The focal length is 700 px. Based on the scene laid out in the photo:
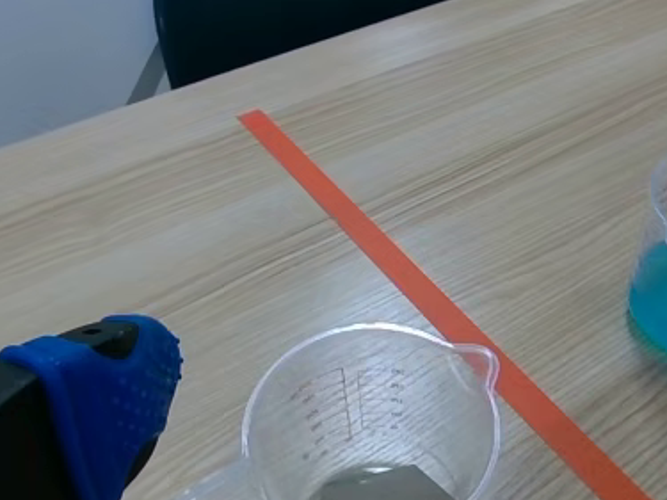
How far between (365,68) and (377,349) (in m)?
0.36

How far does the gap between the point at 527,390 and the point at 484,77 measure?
309 millimetres

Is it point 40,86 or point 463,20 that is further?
point 40,86

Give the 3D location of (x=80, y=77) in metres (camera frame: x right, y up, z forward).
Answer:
(-0.488, 0.332, 1.445)

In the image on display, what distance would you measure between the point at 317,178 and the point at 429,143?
0.09m

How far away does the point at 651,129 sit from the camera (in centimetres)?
51.6

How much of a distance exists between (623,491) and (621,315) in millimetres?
113

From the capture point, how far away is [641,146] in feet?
1.65

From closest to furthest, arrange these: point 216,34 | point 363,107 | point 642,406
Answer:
point 642,406 < point 363,107 < point 216,34

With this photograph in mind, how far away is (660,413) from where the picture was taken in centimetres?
33.9

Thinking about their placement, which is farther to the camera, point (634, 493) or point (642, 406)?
point (642, 406)

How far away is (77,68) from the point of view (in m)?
1.43

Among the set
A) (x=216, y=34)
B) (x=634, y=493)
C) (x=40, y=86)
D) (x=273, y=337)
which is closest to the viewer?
(x=634, y=493)

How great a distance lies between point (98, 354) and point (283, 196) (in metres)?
0.39

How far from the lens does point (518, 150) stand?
19.89 inches

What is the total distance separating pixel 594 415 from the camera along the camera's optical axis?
34.1 centimetres

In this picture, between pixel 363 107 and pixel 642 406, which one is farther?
pixel 363 107

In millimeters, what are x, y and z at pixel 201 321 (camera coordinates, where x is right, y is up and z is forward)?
(-74, -41, 404)

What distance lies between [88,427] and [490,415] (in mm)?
180

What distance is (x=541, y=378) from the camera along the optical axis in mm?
360

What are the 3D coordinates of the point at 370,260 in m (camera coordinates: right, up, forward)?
(0.023, -0.007, 0.431)

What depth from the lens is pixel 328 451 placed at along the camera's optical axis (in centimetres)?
32.1

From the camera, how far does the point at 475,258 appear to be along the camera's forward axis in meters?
0.43
